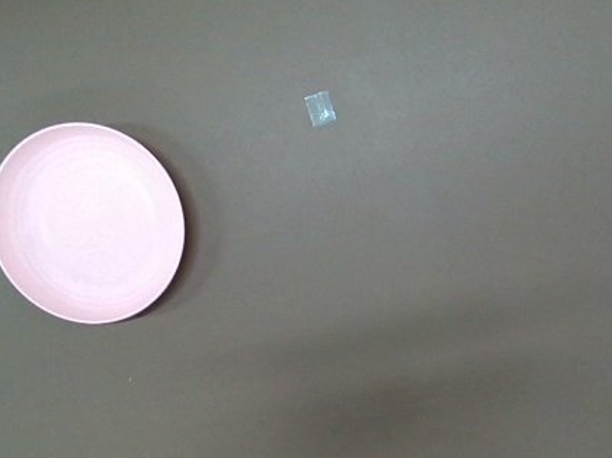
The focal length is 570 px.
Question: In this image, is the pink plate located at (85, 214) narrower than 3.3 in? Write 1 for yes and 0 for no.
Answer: 0

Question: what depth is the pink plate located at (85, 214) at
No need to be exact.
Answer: Approximately 22 in.

